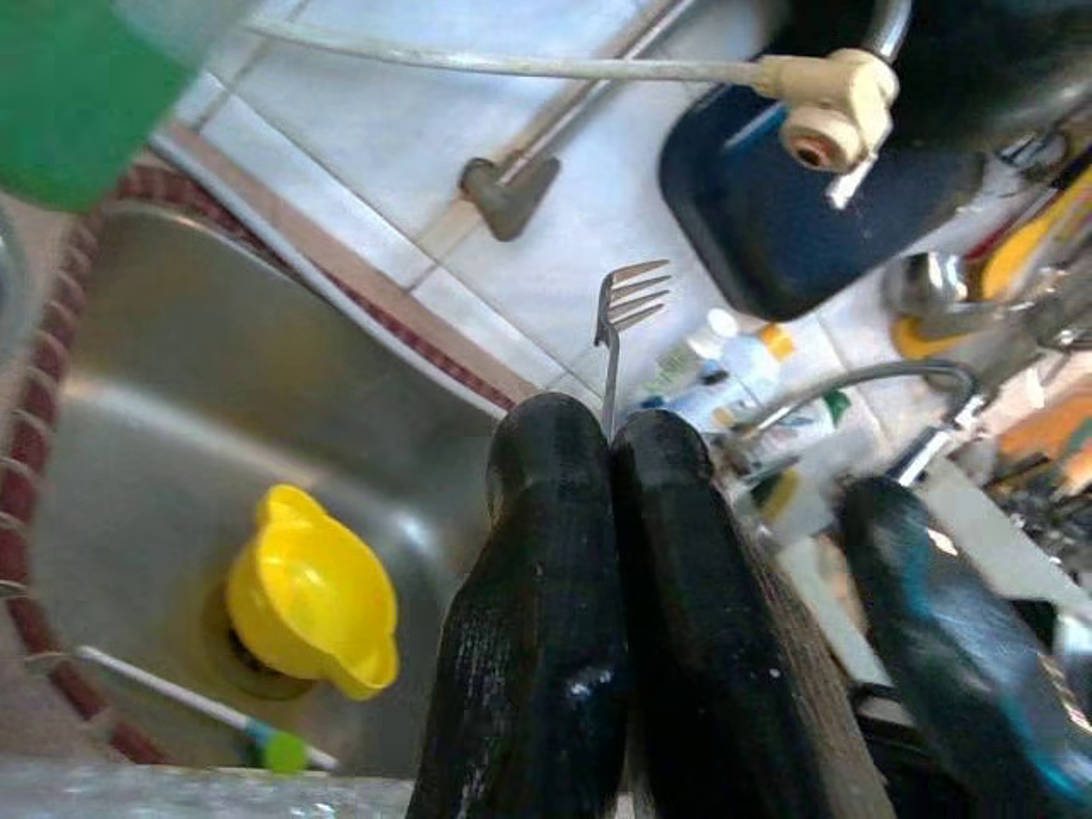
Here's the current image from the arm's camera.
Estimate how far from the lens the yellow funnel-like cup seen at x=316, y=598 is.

0.453 m

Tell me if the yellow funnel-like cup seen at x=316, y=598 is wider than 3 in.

yes

